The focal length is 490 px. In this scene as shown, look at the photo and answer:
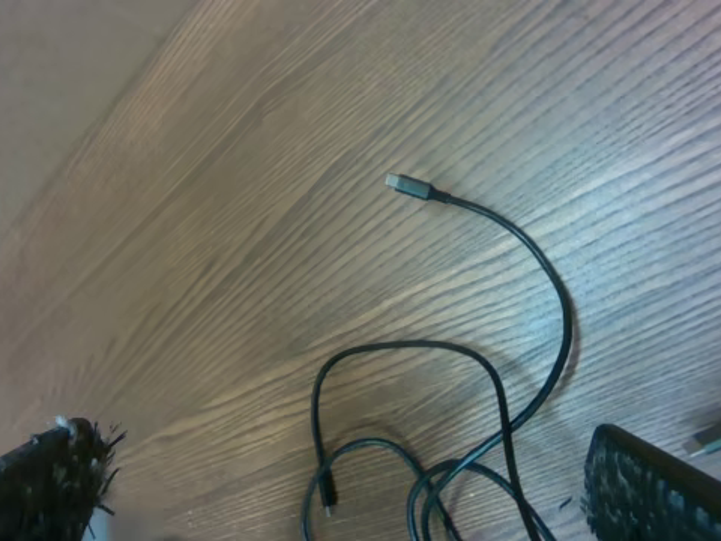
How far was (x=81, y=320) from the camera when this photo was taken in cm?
57.9

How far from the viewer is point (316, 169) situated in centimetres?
40.1

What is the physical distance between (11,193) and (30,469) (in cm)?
71.8

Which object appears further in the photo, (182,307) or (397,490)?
(182,307)

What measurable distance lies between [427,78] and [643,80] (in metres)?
0.138

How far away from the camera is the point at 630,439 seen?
84mm

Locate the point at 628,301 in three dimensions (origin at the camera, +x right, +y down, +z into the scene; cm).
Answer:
(15.2, 1.7, 27.8)

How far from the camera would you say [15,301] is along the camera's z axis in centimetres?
67.5

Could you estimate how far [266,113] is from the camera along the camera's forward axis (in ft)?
1.421

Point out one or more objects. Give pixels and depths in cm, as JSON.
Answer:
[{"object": "silver-tipped connector", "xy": [404, 184], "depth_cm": 34.7}]

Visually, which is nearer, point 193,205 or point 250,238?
point 250,238

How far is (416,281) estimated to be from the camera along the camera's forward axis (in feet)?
1.140

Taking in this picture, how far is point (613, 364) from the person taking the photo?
280mm

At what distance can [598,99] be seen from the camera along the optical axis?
290 mm

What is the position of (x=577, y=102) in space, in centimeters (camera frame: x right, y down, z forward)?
(13.2, -10.2, 29.7)

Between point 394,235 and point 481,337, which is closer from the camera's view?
point 481,337

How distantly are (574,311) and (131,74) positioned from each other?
0.526 meters

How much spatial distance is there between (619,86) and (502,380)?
0.624 ft
